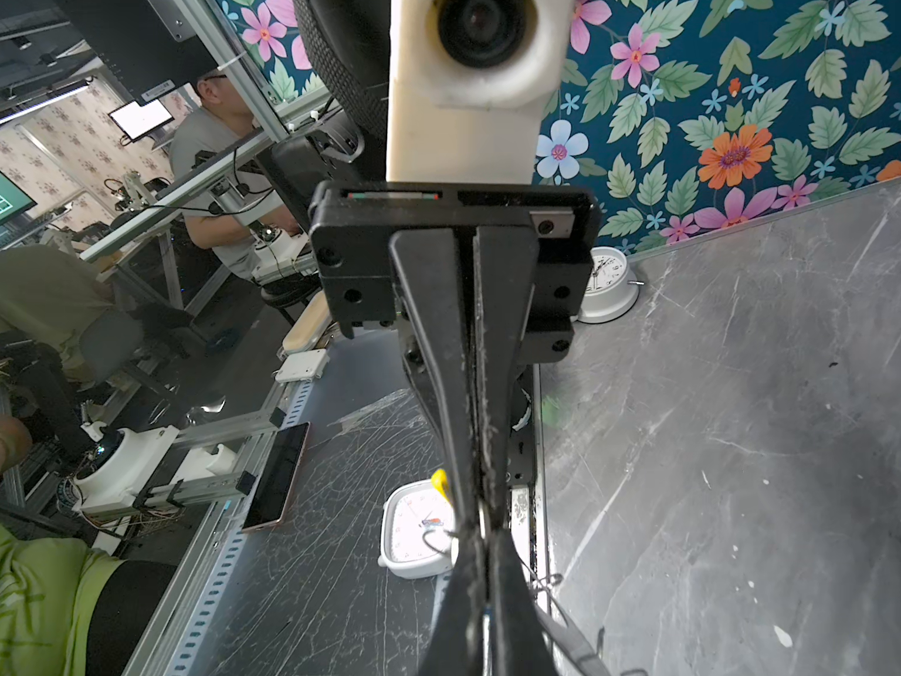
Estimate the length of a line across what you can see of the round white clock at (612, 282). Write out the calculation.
Real size: about 10.7 cm
Edge pixels: (604, 322), (619, 250)
Apparent size = sqrt((619 - 604)^2 + (322 - 250)^2) = 74 px
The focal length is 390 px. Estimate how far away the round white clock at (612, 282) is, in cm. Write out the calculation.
Depth = focal length * real size / apparent size = 390 * 10.7 / 74 = 56.4 cm
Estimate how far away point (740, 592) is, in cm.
34.0
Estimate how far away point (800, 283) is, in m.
0.51
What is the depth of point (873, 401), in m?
0.39
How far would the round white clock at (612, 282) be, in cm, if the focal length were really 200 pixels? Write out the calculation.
Depth = focal length * real size / apparent size = 200 * 10.7 / 74 = 28.9 cm
